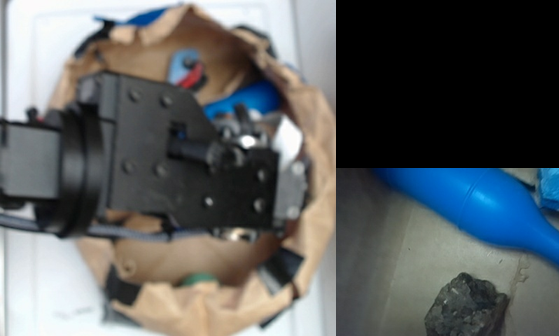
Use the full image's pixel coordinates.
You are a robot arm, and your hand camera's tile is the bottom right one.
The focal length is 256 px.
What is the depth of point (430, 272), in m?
0.130
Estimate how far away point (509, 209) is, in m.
0.104
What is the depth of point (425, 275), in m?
0.130
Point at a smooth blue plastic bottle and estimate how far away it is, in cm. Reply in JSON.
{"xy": [473, 196], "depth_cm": 10.5}
